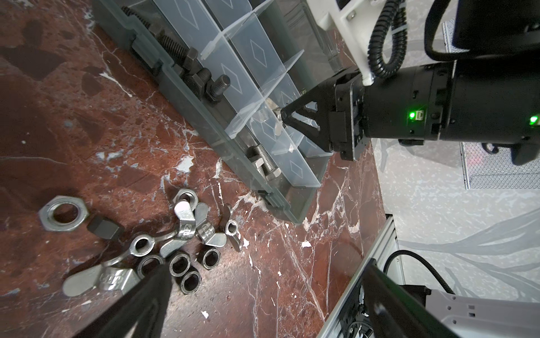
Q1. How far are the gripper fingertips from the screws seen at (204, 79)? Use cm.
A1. 20.2

